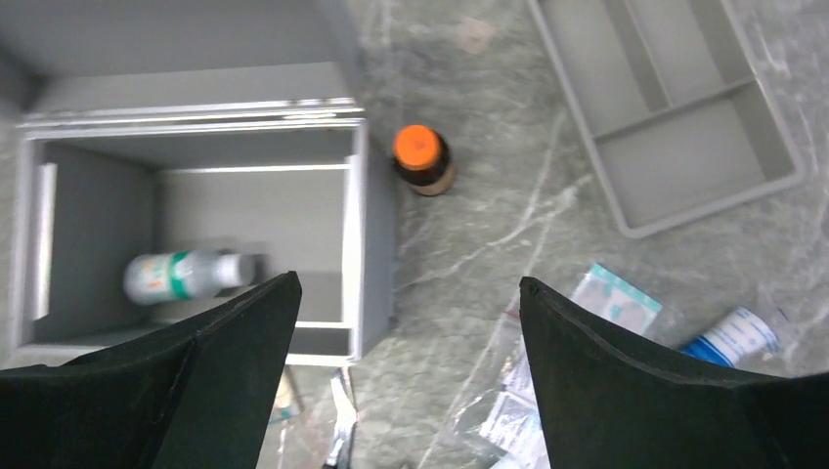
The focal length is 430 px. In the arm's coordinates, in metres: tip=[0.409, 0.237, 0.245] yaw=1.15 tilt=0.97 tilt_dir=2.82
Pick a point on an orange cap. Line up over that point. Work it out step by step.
Orange cap: pixel (415, 142)
Going straight down, the gripper lands at: (457, 277)
Gap right in the picture ~ -0.019 m
Gap up in the picture ~ 0.093 m
Picture right, in the arm's axes = (cos(yaw), sin(yaw)) = (cos(1.15), sin(1.15)) = (0.408, 0.913)
Picture up, in the arm's axes = (-sin(yaw), cos(yaw)) = (-0.913, 0.408)
Move = gap right * picture right + gap up * picture up = -0.019 * (0.408, 0.913) + 0.093 * (-0.913, 0.408) = (-0.093, 0.021) m
New position = tip + move = (0.409, 0.237) + (-0.093, 0.021) = (0.316, 0.258) m
Distance to move = sqrt((-0.093)**2 + 0.021**2) = 0.095 m
Lined up before moving (within 0.02 m)? 0.095 >= 0.02, so no
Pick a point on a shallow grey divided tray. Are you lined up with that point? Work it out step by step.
Shallow grey divided tray: pixel (692, 151)
Going straight down, the gripper lands at: (457, 277)
Gap right in the picture ~ 0.202 m
Gap up in the picture ~ 0.106 m
Picture right, in the arm's axes = (cos(yaw), sin(yaw)) = (cos(1.15), sin(1.15)) = (0.408, 0.913)
Picture up, in the arm's axes = (-sin(yaw), cos(yaw)) = (-0.913, 0.408)
Move = gap right * picture right + gap up * picture up = 0.202 * (0.408, 0.913) + 0.106 * (-0.913, 0.408) = (-0.014, 0.228) m
New position = tip + move = (0.409, 0.237) + (-0.014, 0.228) = (0.395, 0.465) m
Distance to move = sqrt((-0.014)**2 + 0.228**2) = 0.228 m
Lined up (within 0.02 m)? 0.228 >= 0.02, so no
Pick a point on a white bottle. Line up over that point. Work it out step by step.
White bottle: pixel (188, 274)
Going straight down, the gripper lands at: (457, 277)
Gap right in the picture ~ -0.223 m
Gap up in the picture ~ 0.004 m
Picture right, in the arm's axes = (cos(yaw), sin(yaw)) = (cos(1.15), sin(1.15)) = (0.408, 0.913)
Picture up, in the arm's axes = (-sin(yaw), cos(yaw)) = (-0.913, 0.408)
Move = gap right * picture right + gap up * picture up = -0.223 * (0.408, 0.913) + 0.004 * (-0.913, 0.408) = (-0.095, -0.202) m
New position = tip + move = (0.409, 0.237) + (-0.095, -0.202) = (0.314, 0.035) m
Distance to move = sqrt((-0.095)**2 + (-0.202)**2) = 0.223 m
Lined up before moving (within 0.02 m)? 0.223 >= 0.02, so no
